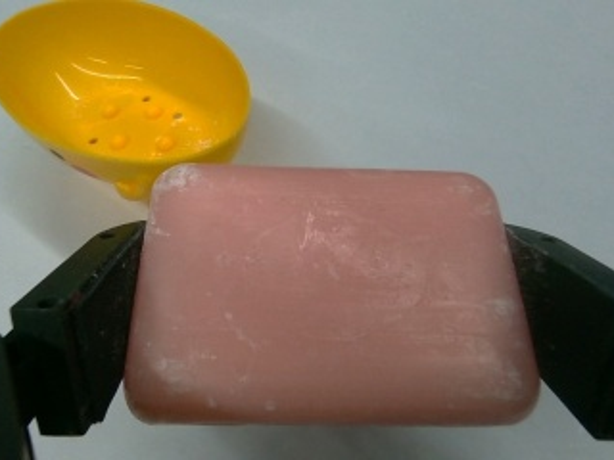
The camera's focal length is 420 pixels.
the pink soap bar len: 3 inches
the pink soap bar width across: 2 inches
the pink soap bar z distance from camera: 3 inches
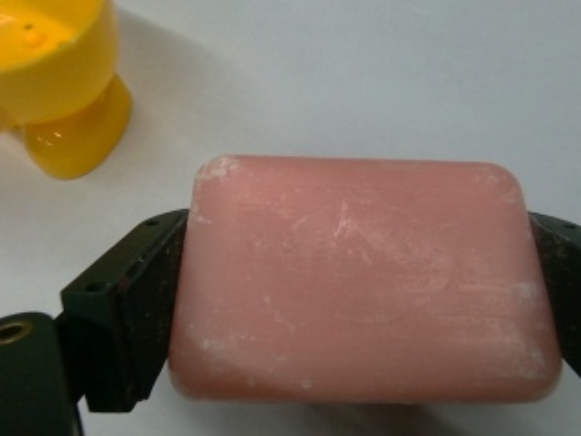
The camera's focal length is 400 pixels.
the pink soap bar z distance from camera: 3 inches
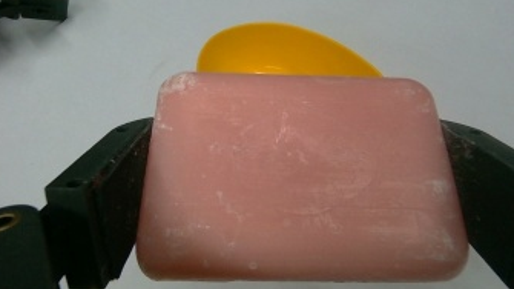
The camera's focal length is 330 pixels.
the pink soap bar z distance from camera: 3 inches
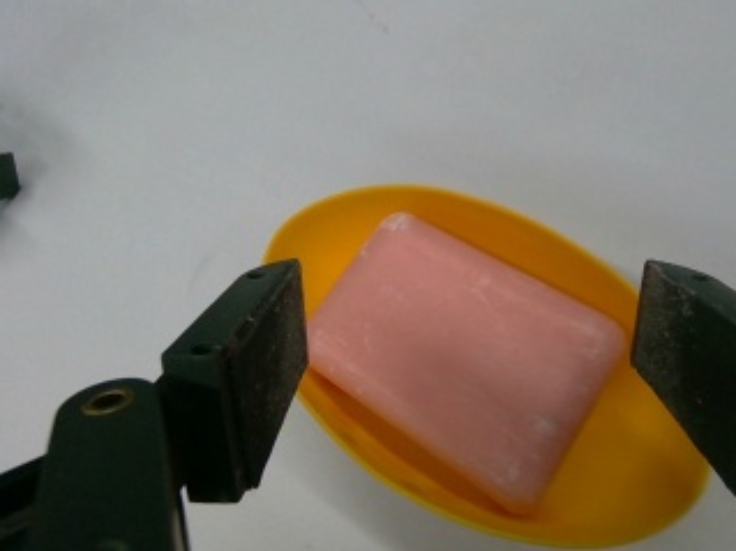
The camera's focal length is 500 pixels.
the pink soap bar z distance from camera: 5 inches
